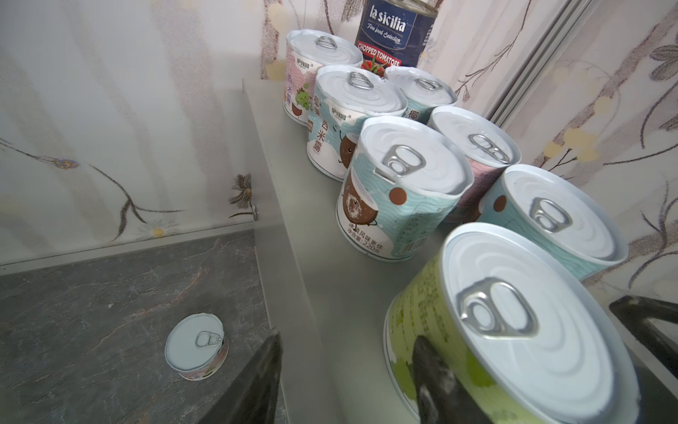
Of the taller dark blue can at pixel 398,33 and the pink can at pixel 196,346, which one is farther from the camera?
pink can

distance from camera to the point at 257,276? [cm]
49.2

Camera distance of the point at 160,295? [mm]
427

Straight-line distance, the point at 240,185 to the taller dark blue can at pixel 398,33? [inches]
16.7

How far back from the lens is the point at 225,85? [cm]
37.9

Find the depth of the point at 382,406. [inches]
4.4

